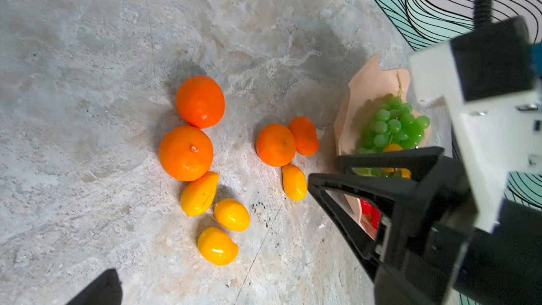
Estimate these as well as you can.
The sideways correction needed to align the end effector with the fruit bowl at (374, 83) is 191 mm right.
The forward offset of the fruit bowl from the gripper's fingertips along the approach axis is 316 mm.
